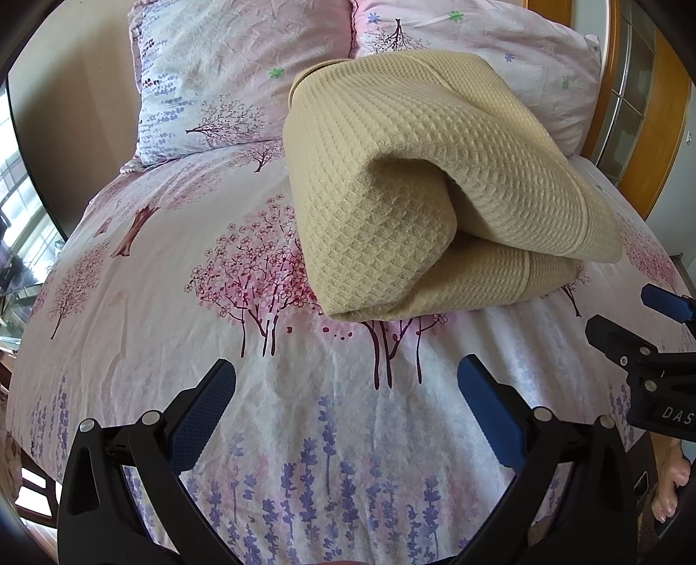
Q: I need to know: is the beige waffle-weave garment at (417, 186) over 0.2 m from the camera? Write 1 for yes and 0 for no.
A: 0
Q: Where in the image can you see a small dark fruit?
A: Small dark fruit not found.
